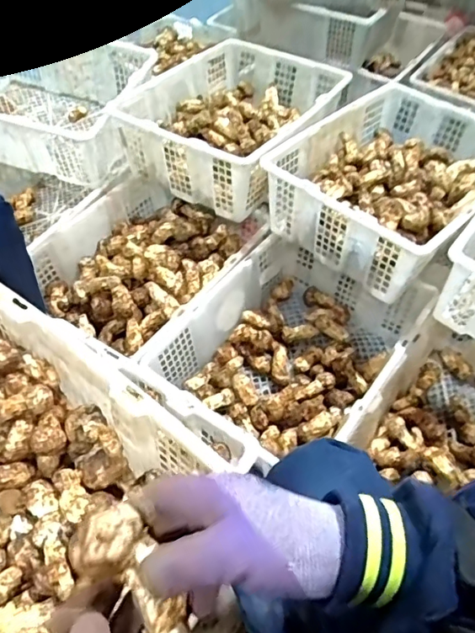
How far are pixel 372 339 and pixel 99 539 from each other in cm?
90.0

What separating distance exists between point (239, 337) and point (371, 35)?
101.8 cm

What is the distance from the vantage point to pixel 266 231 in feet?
3.461

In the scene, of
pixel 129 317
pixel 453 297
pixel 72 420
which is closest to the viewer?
pixel 72 420

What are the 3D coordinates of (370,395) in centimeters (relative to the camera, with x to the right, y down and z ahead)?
(21.9, 13.0, 82.8)

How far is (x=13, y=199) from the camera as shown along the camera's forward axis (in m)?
1.260

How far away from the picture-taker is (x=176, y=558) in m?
0.266

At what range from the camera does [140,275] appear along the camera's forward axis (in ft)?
3.288

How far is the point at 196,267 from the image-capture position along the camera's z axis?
1.014 meters

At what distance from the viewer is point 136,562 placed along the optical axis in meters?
0.282

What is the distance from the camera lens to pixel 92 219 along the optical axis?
3.535 feet

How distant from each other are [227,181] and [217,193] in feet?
0.162

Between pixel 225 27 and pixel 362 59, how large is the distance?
46.2cm

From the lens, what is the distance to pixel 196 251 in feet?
3.499

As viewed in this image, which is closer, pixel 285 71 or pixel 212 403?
pixel 212 403

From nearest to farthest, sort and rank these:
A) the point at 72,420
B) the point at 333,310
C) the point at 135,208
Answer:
the point at 72,420 → the point at 333,310 → the point at 135,208

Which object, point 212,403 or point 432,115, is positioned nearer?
point 212,403

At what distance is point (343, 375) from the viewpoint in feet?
3.150

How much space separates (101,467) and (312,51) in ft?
4.546

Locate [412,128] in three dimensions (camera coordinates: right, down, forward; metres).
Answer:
(0.404, -0.436, 1.159)

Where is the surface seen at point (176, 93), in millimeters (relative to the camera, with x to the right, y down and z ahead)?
(-141, -515, 1153)

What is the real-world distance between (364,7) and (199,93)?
0.584m

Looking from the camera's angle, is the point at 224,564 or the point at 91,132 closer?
the point at 224,564
